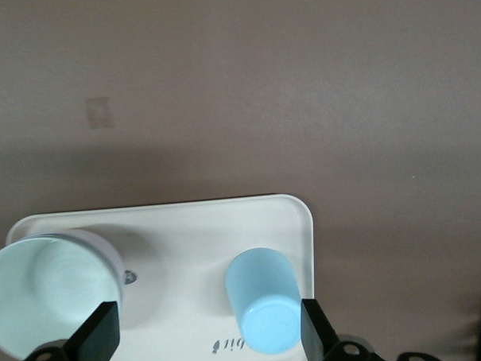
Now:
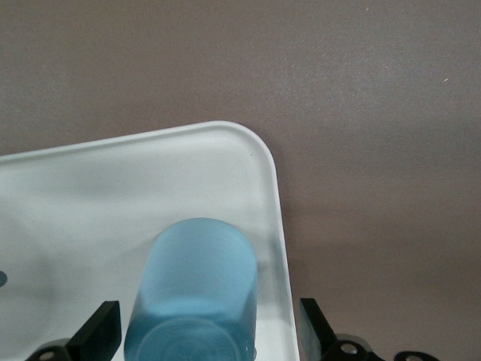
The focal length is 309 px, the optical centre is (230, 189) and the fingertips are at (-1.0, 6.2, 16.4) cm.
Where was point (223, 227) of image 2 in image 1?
[277, 254]
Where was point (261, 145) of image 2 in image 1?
[305, 208]
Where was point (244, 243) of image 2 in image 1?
[290, 265]
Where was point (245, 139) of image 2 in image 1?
[296, 203]
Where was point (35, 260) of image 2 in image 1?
[156, 267]
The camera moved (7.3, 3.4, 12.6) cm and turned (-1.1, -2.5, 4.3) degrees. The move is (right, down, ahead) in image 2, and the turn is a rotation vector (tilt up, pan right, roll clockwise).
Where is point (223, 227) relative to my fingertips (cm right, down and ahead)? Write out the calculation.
Same point in image 1: (277, 254)
Lens distortion: small
Corrected for the turn = (277, 254) rotated by (1.1, 2.5, -4.3) degrees = (295, 244)
Disparity in x = 295 − 223 = 72 px
Pixels from centre = 295 − 230 = 65 px
Depth = (focal length × move right − pixels from centre × move ahead) / disparity = (309 × 7.3 − 65 × 12.6) / 72 = (2255.7 − 819) / 72 = 1436.7 / 72 = 20.0 cm
Right of the camera = (x − centre x) × depth / focal length = (223 − 230) × 20.0 / 309 = -0.5 cm
Down from the camera = (y − centre y) × depth / focal length = (227 − 189) × 20.0 / 309 = 2.5 cm
From the fingertips = (right, down, depth) − fingertips = (-0.5, 2.5, 20.0) − (-1.0, 6.2, 16.4) = (0.5, -3.7, 3.6) cm
Between the fingers? no
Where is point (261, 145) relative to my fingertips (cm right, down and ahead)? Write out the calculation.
Same point in image 1: (305, 208)
Lens distortion: small
Corrected for the turn = (305, 208) rotated by (1.1, 2.5, -4.3) degrees = (320, 196)
Disparity in x = 320 − 261 = 59 px
Pixels from centre = 320 − 230 = 90 px
Depth = (focal length × move right − pixels from centre × move ahead) / disparity = (309 × 7.3 − 90 × 12.6) / 59 = (2255.7 − 1134) / 59 = 1121.7 / 59 = 19.0 cm
Right of the camera = (x − centre x) × depth / focal length = (261 − 230) × 19.0 / 309 = 1.9 cm
Down from the camera = (y − centre y) × depth / focal length = (145 − 189) × 19.0 / 309 = -2.7 cm
From the fingertips = (right, down, depth) − fingertips = (1.9, -2.7, 19.0) − (-1.0, 6.2, 16.4) = (2.9, -8.9, 2.6) cm
Between the fingers? no
